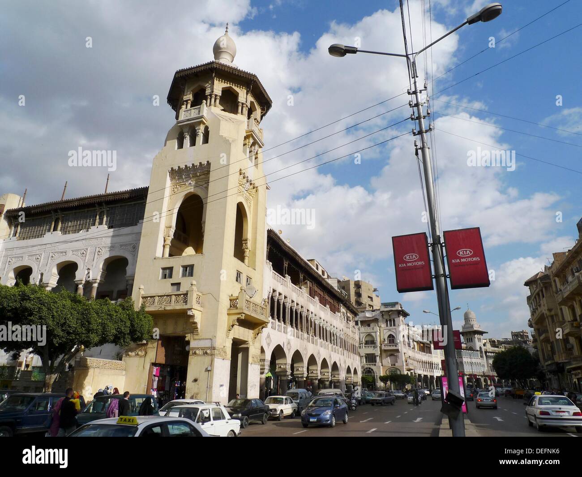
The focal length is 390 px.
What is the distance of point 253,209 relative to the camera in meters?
29.8

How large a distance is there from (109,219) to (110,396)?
20564 mm

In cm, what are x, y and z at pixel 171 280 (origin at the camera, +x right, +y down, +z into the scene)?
(-757, 264, 2452)

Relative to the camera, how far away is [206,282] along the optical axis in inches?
930

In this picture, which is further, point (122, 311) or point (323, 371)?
point (323, 371)

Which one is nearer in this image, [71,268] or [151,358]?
[151,358]

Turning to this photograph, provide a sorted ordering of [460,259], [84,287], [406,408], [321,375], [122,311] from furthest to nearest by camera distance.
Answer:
[321,375]
[406,408]
[84,287]
[122,311]
[460,259]

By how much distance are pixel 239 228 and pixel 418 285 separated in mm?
22142

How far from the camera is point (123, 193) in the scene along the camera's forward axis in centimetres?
2942

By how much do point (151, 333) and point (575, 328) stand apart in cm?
4261

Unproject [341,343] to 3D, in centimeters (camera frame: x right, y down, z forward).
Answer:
(693, 1435, 5266)

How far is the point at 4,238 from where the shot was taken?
32.8 meters

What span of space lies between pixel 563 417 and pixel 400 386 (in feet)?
226

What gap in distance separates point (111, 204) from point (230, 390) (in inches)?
666

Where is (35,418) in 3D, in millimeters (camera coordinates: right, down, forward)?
(-8335, 5887, 12602)

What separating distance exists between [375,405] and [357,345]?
69.2 feet

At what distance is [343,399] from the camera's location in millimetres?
21672

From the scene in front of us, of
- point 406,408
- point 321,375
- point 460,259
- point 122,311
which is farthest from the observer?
point 321,375

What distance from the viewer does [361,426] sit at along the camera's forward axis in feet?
60.7

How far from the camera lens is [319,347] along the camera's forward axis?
1645 inches

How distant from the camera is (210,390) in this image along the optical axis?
70.6ft

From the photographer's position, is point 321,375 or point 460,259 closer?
point 460,259

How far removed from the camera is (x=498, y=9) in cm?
908
